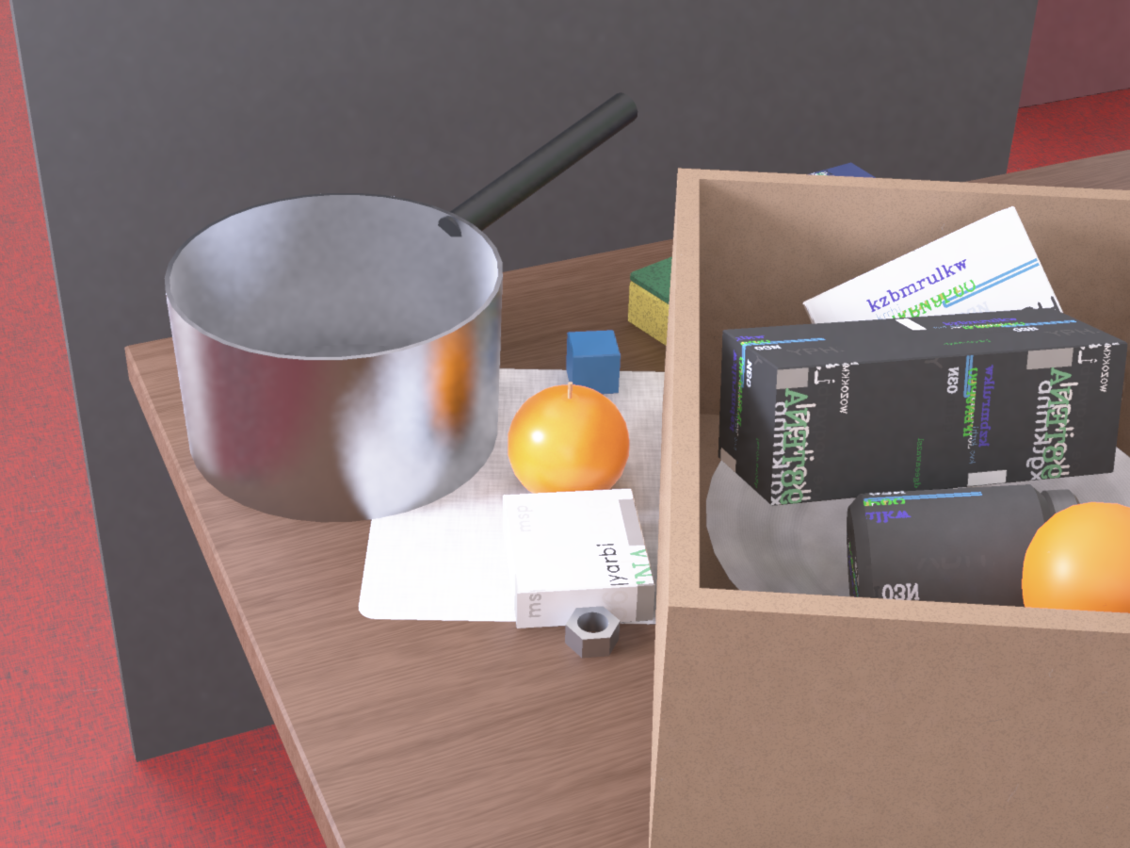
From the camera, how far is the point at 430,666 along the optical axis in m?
0.929

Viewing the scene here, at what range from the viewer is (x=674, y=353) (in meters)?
0.871

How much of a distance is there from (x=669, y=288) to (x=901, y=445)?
348mm

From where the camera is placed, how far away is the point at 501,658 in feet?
3.069

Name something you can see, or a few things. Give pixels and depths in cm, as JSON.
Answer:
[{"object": "nut", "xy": [592, 623], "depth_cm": 95.2}, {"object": "pot", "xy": [350, 305], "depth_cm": 116.6}]

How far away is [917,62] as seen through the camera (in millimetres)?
1657

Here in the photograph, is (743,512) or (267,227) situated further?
(267,227)

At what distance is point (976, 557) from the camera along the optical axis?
0.812 m

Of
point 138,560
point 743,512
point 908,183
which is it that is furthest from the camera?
point 138,560

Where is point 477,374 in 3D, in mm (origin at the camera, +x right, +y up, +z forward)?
(-51, 29, 1029)

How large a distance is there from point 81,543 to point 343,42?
2.747 feet

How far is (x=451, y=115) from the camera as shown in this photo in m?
1.482

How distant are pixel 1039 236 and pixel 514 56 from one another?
581mm

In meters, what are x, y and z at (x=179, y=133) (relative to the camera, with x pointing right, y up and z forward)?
(-0.307, 0.231, 1.391)

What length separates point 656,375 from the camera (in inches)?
45.93

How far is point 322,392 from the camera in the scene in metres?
0.973

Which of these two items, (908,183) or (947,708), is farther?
(908,183)

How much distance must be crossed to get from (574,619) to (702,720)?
203 millimetres
